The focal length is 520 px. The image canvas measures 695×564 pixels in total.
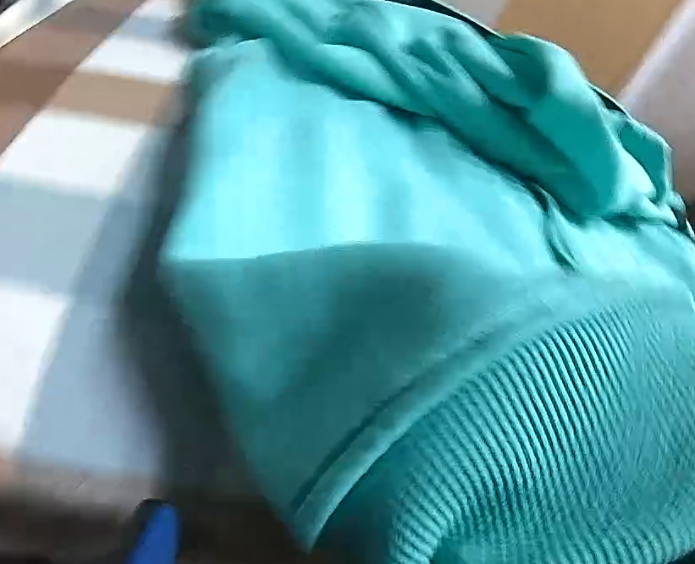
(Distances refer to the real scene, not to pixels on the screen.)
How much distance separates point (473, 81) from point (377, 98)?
6.3 centimetres

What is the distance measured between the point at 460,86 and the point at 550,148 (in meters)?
0.07

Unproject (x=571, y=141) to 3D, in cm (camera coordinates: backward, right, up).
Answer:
(-29.8, 14.0, 9.3)

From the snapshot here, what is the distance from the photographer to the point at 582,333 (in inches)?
3.83

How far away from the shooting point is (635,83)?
1937 millimetres

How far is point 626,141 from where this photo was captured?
1.303 feet

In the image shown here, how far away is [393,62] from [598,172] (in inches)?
5.64

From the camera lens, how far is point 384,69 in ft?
0.99

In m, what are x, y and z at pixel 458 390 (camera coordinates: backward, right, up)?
(-0.095, 0.021, -0.020)

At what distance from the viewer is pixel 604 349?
9.6 centimetres

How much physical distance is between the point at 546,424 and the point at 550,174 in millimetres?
253

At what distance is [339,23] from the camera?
31.9 cm

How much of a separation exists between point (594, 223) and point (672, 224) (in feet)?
0.49

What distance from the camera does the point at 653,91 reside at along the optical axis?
1.84 metres

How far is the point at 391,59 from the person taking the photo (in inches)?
11.78

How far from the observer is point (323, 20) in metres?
0.32

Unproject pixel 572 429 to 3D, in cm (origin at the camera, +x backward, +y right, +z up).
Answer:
(-9.1, 4.4, -2.7)

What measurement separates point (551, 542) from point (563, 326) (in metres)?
0.04
